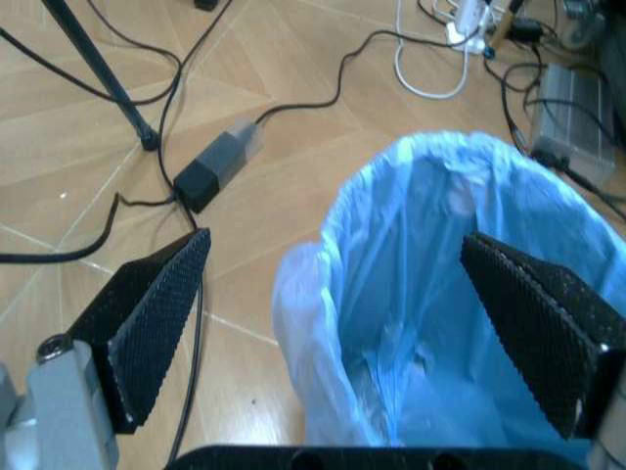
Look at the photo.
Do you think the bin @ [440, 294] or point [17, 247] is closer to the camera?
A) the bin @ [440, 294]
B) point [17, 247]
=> A
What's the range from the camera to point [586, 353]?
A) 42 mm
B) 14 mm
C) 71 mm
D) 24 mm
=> C
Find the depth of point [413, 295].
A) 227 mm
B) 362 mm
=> B
